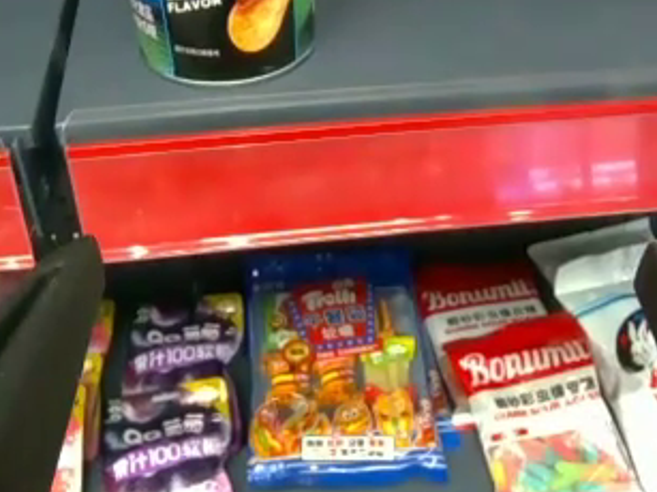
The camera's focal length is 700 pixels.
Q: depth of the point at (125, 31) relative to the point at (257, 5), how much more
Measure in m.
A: 0.045 metres
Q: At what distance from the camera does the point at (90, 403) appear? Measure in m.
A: 0.600 metres
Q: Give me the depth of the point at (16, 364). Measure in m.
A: 0.094 metres
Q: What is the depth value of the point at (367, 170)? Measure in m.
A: 0.236 metres
